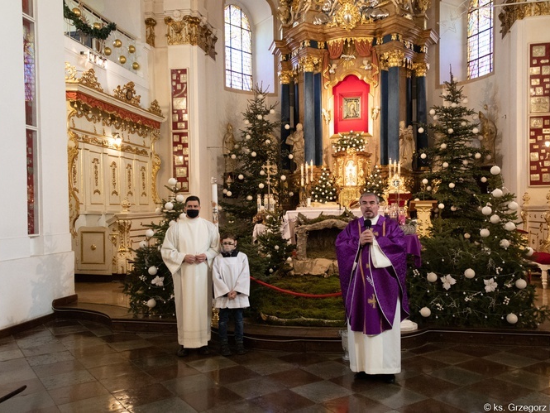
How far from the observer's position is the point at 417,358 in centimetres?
518

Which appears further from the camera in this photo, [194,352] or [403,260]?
[194,352]

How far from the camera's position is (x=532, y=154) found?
11.8 m

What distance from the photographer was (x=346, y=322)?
4.81 metres

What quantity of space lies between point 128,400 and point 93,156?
865cm

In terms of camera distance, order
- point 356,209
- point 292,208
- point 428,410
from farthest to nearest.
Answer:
point 292,208, point 356,209, point 428,410

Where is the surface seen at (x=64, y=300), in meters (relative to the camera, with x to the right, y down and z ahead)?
(-3.34, 1.50, 7.59)

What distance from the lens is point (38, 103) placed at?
7.40 metres

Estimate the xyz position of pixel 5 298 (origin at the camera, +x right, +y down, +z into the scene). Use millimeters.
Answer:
(-3630, 1237, 6466)

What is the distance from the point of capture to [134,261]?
23.0 ft

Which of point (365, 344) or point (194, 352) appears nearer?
point (365, 344)

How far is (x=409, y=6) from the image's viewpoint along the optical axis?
1577 centimetres

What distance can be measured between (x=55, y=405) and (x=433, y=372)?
3.51 meters

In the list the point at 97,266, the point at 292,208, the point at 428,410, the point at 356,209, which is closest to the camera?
the point at 428,410

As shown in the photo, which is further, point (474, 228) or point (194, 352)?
point (474, 228)

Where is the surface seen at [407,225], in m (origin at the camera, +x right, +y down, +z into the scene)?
(1.88, 0.27, 6.65)

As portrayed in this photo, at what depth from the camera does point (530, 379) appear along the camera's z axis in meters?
4.45

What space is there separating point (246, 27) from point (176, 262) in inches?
608

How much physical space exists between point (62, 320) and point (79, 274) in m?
3.37

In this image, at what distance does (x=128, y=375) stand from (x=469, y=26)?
16255mm

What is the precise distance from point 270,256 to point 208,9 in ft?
35.4

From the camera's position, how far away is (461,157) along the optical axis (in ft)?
43.1

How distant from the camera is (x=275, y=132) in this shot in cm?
1758
